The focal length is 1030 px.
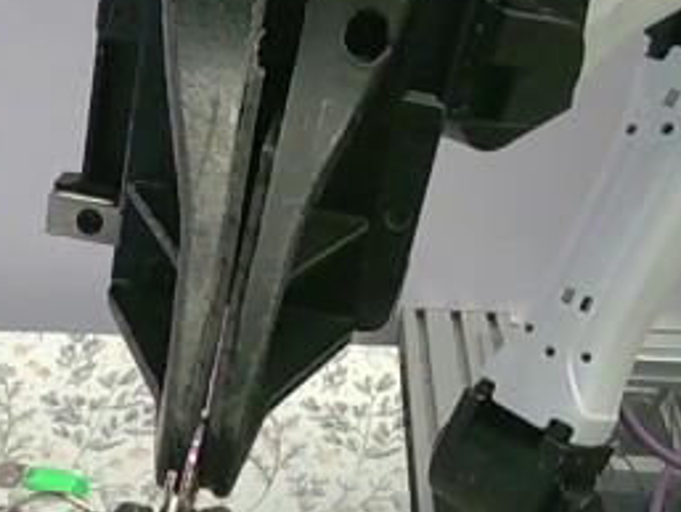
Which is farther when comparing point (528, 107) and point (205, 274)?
point (528, 107)

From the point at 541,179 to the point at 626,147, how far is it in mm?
324

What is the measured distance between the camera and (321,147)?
0.173 m

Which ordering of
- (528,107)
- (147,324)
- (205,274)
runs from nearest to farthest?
(205,274), (147,324), (528,107)

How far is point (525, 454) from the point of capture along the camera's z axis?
0.548 meters

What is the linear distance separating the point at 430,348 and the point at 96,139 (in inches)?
25.82

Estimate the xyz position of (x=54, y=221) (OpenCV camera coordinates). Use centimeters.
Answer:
(-6.3, -0.8, 22.3)

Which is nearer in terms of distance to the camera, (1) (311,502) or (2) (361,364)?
(1) (311,502)

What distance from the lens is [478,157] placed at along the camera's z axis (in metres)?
0.852

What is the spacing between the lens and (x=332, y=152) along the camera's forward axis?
17.3 centimetres

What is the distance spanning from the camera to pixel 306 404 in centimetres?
79.4

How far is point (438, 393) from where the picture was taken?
81.1 cm

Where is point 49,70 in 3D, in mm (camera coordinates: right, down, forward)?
(-225, -143, 796)

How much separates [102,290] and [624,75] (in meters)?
0.450

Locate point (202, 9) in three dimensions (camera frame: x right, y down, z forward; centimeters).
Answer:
(-2.3, -4.1, 17.7)

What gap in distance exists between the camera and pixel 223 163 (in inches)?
6.62

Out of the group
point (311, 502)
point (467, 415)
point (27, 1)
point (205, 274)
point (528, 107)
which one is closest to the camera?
point (205, 274)

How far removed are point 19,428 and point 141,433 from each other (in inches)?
3.68

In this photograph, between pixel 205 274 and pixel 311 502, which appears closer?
pixel 205 274

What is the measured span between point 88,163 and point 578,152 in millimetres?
671

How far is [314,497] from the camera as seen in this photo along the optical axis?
0.705 metres

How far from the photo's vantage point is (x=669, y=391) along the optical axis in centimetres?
86.8

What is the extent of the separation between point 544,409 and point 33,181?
19.06 inches
